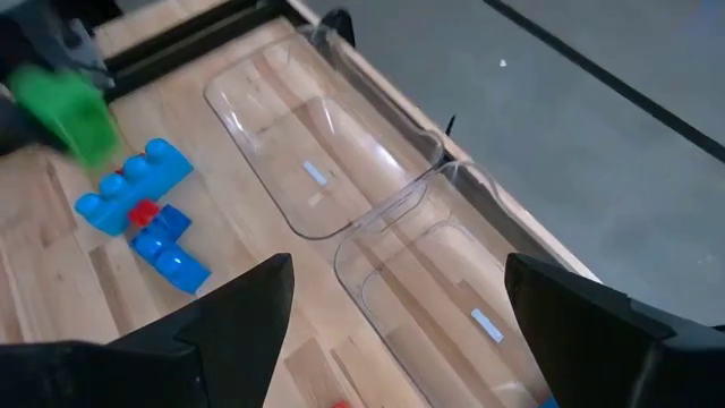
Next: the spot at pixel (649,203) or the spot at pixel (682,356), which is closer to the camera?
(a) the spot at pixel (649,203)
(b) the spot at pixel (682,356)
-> b
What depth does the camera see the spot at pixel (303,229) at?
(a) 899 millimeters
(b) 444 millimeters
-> b
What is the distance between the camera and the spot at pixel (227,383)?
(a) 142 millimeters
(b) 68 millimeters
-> b
